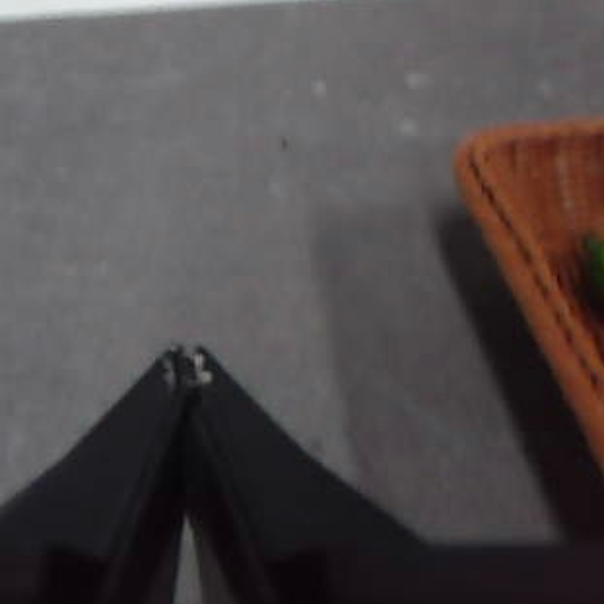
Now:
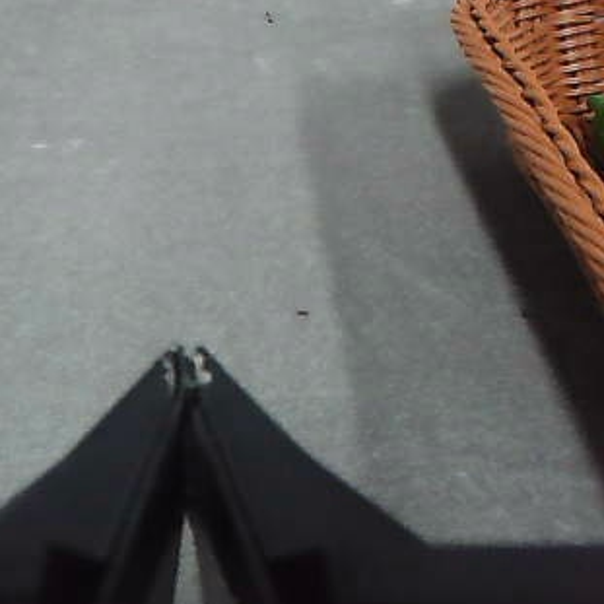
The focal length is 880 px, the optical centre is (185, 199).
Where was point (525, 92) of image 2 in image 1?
[520, 245]
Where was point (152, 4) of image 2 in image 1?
[174, 128]
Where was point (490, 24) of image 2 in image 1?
[488, 174]
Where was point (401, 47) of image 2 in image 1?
[408, 176]
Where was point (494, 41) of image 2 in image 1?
[492, 192]
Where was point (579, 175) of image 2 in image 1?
[568, 332]
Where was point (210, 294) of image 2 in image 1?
hidden
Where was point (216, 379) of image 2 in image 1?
on the gripper
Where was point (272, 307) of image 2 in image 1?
hidden
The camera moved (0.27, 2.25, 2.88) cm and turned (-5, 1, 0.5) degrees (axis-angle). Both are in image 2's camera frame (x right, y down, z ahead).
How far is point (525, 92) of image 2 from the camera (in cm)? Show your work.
Match in image 1: (520, 245)
Lens distortion: small
Corrected for the turn = (520, 245) rotated by (5, -1, -0.5) degrees = (502, 165)
Parallax in y = 165 - 92 = 73 px
Pixels from centre = 165 - 199 = -34 px
Depth = (focal length * move down - pixels from centre * move ahead) / parallax = (880 * 2.25 - (-34) * 2.88) / 73 = (1980 - (-97.92)) / 73 = 2077.92 / 73 = 28.5 cm
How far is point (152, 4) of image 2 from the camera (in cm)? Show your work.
Match in image 1: (174, 128)
Lens distortion: small
Corrected for the turn = (174, 128) rotated by (5, -1, -0.5) degrees = (157, 50)
Parallax in y = 50 - 4 = 46 px
Pixels from centre = 50 - 199 = -149 px
Depth = (focal length * move down - pixels from centre * move ahead) / parallax = (880 * 2.25 - (-149) * 2.88) / 46 = (1980 - (-429.12)) / 46 = 2409.12 / 46 = 52.4 cm
